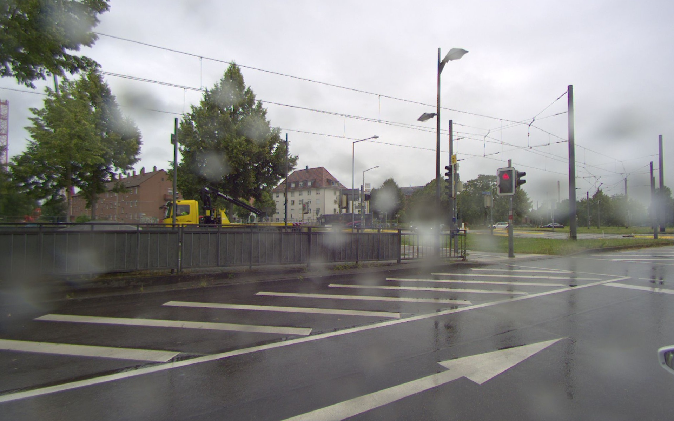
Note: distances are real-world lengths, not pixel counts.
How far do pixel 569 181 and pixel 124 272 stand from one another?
846 inches

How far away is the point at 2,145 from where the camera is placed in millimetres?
23893

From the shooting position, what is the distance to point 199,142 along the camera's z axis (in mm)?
28191

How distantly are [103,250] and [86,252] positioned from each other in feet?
0.78

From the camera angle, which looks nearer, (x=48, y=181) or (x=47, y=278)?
(x=47, y=278)

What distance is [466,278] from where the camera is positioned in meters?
7.99

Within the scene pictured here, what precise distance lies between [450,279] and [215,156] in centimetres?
2522

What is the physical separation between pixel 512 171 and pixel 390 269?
22.7 ft

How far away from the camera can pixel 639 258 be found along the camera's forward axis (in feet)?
38.0

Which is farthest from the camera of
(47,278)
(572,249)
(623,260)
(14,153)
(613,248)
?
(14,153)

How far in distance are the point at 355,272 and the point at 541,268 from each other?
5287 mm

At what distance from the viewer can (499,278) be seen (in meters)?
7.92

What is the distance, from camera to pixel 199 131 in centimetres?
2803

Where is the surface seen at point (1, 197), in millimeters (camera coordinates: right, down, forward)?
(-63235, -2811, 64756)

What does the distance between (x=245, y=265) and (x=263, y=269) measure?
41 cm

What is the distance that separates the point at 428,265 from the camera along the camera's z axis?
30.9 ft

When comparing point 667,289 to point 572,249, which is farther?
point 572,249

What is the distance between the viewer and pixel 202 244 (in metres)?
7.09

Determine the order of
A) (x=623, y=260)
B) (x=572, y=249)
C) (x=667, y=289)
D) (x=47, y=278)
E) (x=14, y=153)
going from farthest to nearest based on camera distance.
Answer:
1. (x=14, y=153)
2. (x=572, y=249)
3. (x=623, y=260)
4. (x=667, y=289)
5. (x=47, y=278)

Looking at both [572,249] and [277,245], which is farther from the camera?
[572,249]

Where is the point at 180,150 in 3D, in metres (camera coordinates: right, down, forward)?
(-14.54, -5.51, 31.66)

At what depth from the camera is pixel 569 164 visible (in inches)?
764

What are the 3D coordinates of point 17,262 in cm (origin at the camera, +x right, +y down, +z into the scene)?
(-525, 78, 563)
